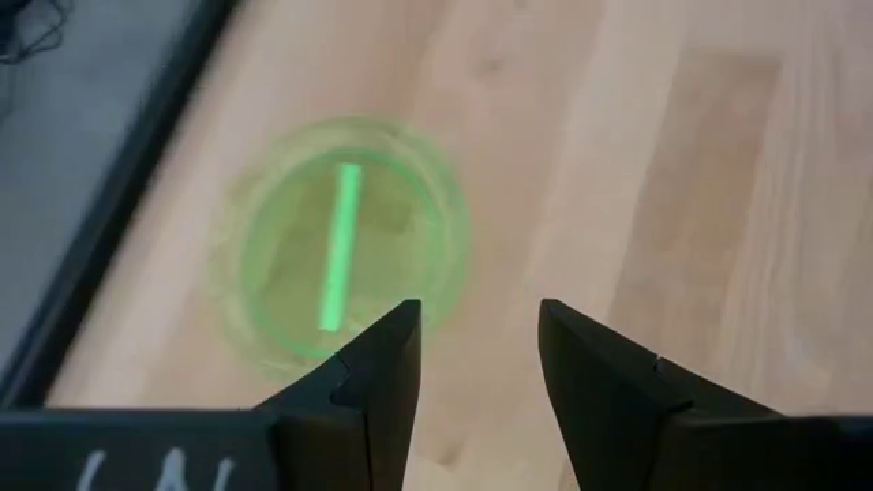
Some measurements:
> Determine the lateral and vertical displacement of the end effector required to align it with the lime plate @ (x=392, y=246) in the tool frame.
Go 3.8 cm to the left and 2.8 cm down.
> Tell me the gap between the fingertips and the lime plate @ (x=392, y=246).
My estimate: 14.7 cm.
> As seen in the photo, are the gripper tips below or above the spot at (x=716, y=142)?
The gripper tips appear below the spot at (x=716, y=142) in the photo.
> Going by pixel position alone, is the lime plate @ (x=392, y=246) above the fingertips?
Yes.
